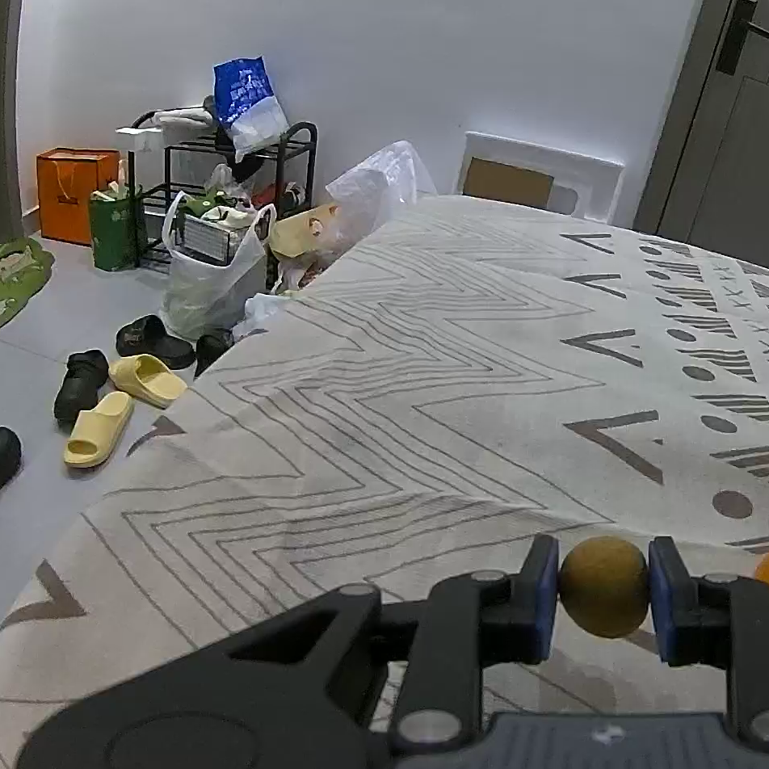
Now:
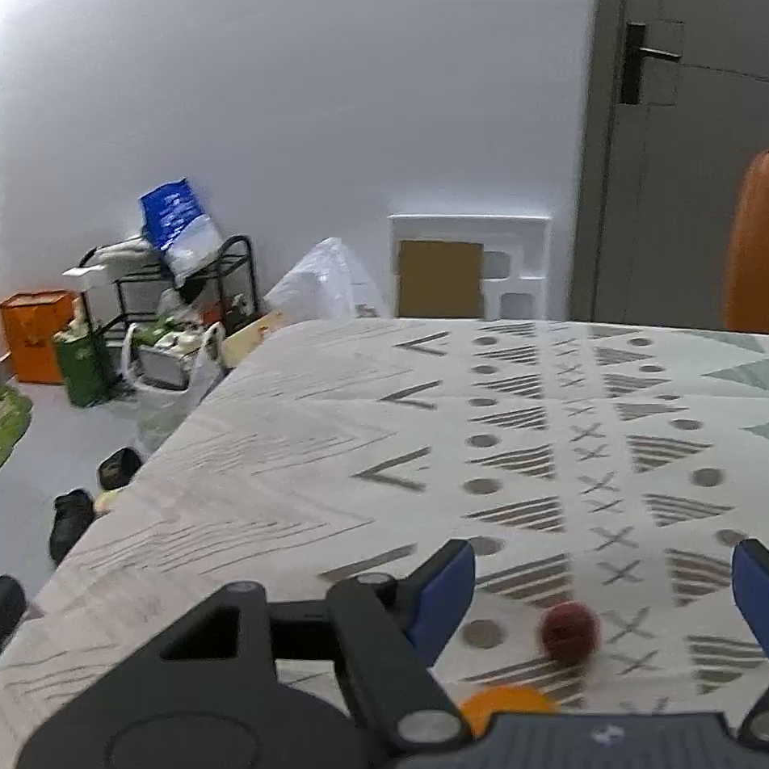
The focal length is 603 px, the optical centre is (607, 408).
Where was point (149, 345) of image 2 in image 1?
[196, 215]
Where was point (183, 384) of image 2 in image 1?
[225, 260]
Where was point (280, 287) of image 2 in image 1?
[343, 181]
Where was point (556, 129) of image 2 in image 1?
[649, 81]
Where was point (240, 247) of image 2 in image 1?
[305, 134]
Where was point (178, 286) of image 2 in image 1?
[235, 161]
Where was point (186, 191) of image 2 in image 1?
[259, 70]
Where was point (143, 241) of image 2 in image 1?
[205, 112]
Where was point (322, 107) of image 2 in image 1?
[419, 12]
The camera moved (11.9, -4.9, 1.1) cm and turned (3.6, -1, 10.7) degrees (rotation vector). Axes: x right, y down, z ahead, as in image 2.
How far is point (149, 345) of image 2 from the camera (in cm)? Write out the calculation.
Same point in image 1: (196, 215)
Lens distortion: too large to triangulate
Depth ≈ 129.4 cm
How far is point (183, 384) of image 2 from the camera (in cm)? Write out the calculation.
Same point in image 1: (225, 260)
Lens distortion: too large to triangulate
Depth ≈ 131.0 cm
